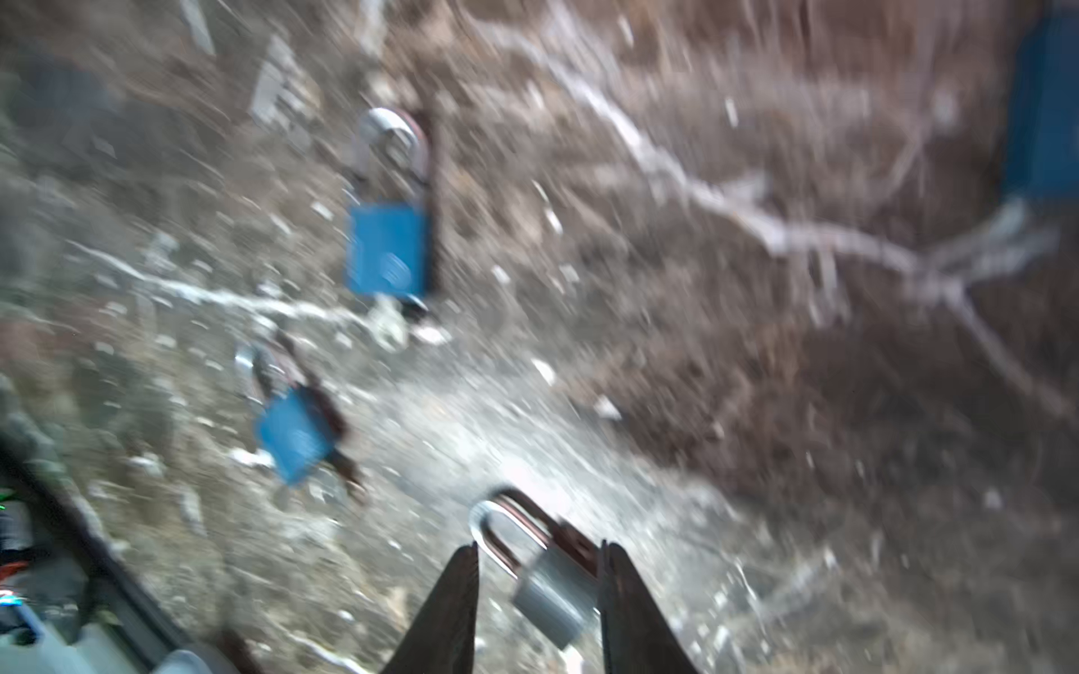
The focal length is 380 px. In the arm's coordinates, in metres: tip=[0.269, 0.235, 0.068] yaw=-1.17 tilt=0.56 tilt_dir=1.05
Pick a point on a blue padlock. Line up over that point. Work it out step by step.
Blue padlock: pixel (388, 254)
Spot straight below the gripper: (582, 481)
Gap right in the picture ≈ -0.078 m
Gap up in the picture ≈ 0.085 m
Picture right, in the arm's axes = (cos(yaw), sin(yaw)) = (cos(-1.17), sin(-1.17)) = (0.390, -0.921)
Picture up, in the arm's axes = (-sin(yaw), cos(yaw)) = (0.921, 0.390)
Move = gap right * picture right + gap up * picture up = -0.078 * (0.390, -0.921) + 0.085 * (0.921, 0.390) = (0.048, 0.105) m
Target = tip + move = (0.269, 0.235) + (0.048, 0.105) = (0.317, 0.340) m
Distance to move = sqrt(0.048^2 + 0.105^2) = 0.115 m
Lined up to begin with (within 0.02 m)? 0.115 >= 0.02, so no
